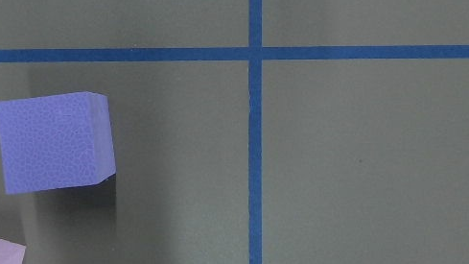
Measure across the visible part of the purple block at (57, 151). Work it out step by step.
Actual size ≈ 5.9 cm
Edges: (51, 96), (61, 187)
Size in the image = √((61 - 51)² + (187 - 96)²) = 92 px
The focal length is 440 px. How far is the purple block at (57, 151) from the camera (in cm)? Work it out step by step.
Distance = focal length × actual size / size in the image = 440 × 5.9 / 92 = 28.2 cm
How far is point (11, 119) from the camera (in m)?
0.287
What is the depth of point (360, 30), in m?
0.339
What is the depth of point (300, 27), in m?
0.340
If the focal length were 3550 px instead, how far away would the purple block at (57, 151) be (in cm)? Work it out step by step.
Distance = focal length × actual size / size in the image = 3550 × 5.9 / 92 = 227.7 cm
